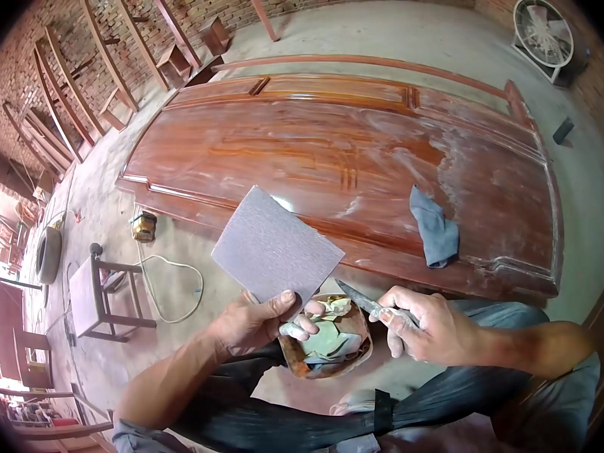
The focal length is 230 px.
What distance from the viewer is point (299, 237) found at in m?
0.267

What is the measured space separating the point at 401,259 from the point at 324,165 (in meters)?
0.302

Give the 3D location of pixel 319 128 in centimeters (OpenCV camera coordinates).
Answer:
(4.9, -28.2, 62.8)

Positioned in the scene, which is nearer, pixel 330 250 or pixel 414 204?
pixel 330 250

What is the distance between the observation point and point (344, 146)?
1.946 ft

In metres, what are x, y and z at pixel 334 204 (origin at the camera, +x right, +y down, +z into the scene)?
(0.077, -0.053, 0.553)

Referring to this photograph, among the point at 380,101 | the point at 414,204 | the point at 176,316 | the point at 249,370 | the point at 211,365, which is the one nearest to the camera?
the point at 211,365

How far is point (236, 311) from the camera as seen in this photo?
261mm

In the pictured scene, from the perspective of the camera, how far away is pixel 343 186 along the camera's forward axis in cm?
56.2

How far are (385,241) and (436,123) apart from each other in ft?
1.384

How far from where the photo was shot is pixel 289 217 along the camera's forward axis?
0.272 metres

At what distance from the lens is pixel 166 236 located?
935mm

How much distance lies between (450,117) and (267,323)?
77.0cm

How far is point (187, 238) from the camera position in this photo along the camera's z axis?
87.3 cm

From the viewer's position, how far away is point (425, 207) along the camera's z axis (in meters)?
0.463

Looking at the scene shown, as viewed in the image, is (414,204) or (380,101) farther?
(380,101)

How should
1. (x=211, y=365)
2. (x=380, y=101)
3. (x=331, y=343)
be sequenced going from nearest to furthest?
1. (x=211, y=365)
2. (x=331, y=343)
3. (x=380, y=101)

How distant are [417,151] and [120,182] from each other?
1158mm

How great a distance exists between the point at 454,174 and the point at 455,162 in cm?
4.4

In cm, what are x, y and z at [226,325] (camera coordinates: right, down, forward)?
(-9.2, 11.9, 25.4)

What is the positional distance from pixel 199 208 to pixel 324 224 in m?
0.372

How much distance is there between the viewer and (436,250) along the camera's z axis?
0.441 meters

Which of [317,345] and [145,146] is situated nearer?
[317,345]
